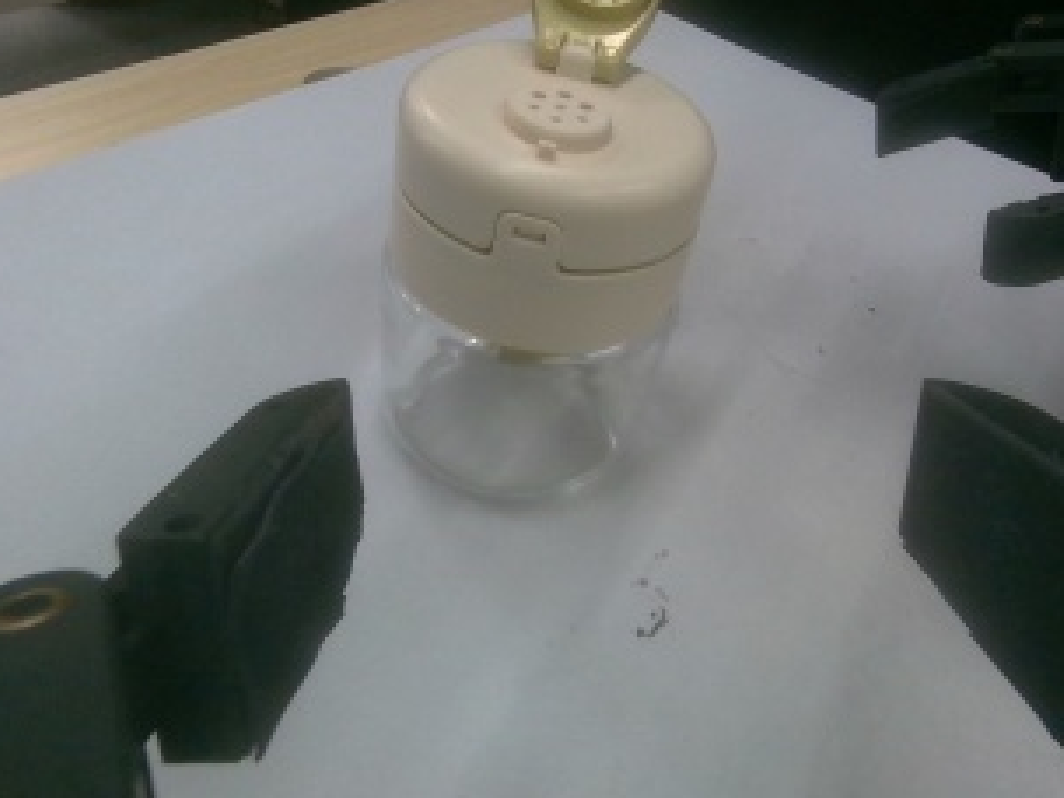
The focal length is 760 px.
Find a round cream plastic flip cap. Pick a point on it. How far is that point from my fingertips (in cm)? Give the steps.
Where the fingertips would meet: pixel (621, 428), depth: about 11.4 cm
Round cream plastic flip cap: pixel (554, 141), depth: about 16.3 cm
Forward = object depth - fingertip depth = 16.3 - 11.4 = 4.9 cm
Right of the fingertips: about -1.0 cm
Down from the fingertips: about -5.8 cm
Distance = sqrt(forward^2 + right^2 + down^2) = sqrt(4.9^2 + (-1.0)^2 + (-5.8)^2) = 7.7 cm
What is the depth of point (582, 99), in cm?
17.4
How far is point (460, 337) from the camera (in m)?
0.188
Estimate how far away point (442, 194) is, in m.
0.167
